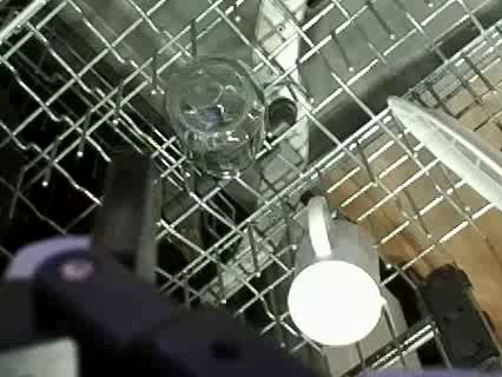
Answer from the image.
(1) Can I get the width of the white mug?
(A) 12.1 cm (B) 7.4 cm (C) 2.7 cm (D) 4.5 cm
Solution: B
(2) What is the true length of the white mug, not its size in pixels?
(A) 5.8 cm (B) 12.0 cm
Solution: B
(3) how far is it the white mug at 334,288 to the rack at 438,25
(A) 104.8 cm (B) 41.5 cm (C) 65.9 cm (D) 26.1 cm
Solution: D
